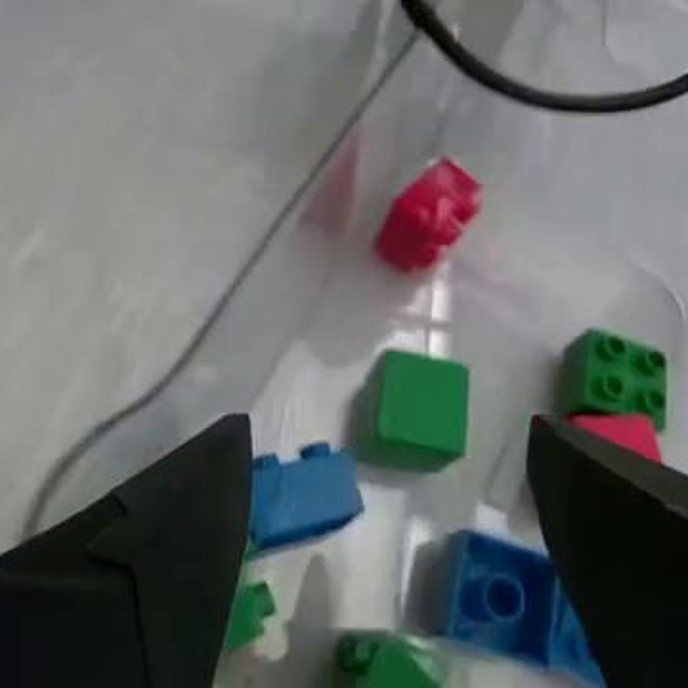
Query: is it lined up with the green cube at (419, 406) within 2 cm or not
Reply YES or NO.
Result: NO
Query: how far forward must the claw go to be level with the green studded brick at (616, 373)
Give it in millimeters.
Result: About 113 mm along the axis.
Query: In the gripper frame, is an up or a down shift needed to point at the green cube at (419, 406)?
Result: In the gripper's own frame, the vertical direction toward the green cube at (419, 406) is down.
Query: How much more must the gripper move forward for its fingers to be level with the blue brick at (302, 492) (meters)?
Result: Looks like 0.057 m.
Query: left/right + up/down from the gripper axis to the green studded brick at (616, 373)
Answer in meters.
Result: You'd move 0.096 m to the right and 0.033 m down.
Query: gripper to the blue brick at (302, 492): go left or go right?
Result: Left.
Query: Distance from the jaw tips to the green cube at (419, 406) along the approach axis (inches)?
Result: That'd be 3.6 in.
